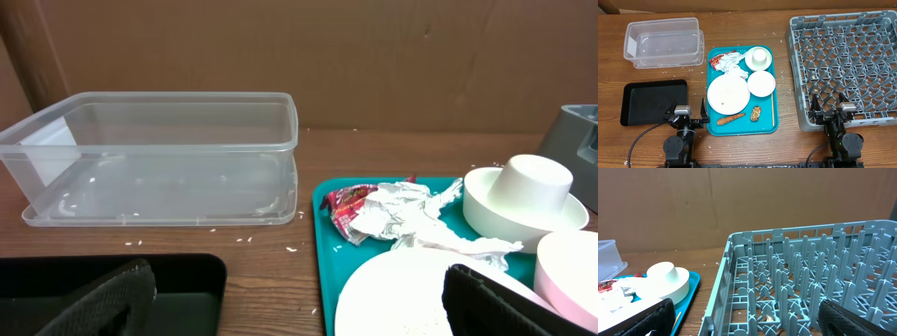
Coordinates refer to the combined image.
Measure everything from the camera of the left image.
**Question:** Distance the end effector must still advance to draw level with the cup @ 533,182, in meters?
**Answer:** roughly 0.195 m

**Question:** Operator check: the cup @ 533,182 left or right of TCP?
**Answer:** right

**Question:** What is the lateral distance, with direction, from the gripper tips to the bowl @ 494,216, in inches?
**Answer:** 7.8 in right

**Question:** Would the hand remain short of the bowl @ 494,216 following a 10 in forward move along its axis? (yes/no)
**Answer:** no

